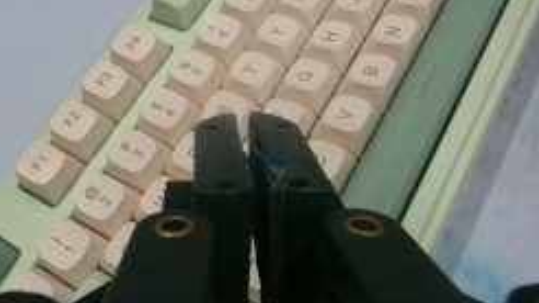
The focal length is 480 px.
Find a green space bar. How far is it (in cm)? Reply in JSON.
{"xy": [386, 176], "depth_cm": 14.2}
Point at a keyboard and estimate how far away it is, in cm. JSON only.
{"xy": [345, 27], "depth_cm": 16.8}
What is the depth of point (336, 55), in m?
0.165
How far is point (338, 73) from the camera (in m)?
0.165
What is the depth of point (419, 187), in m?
0.143
